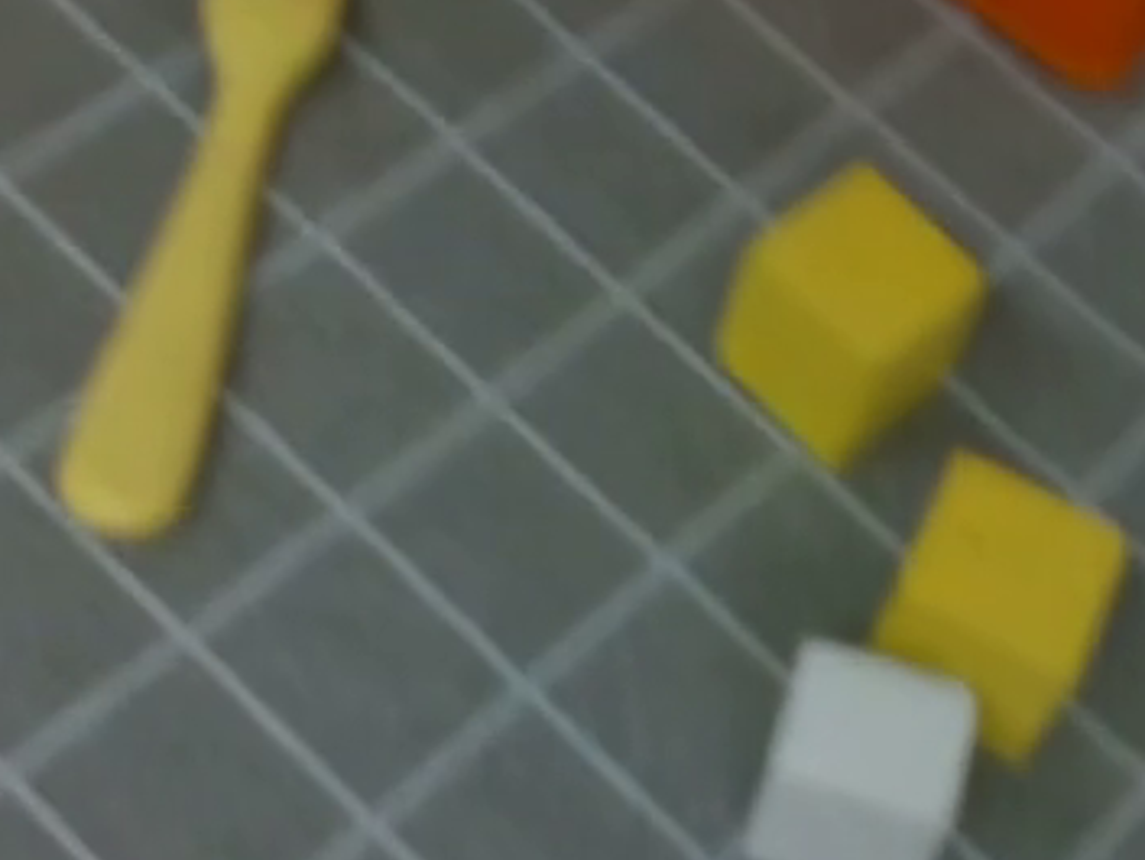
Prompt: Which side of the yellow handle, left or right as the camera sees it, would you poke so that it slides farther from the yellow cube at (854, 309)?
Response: Right

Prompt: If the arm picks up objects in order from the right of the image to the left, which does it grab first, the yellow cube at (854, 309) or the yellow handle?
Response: The yellow cube

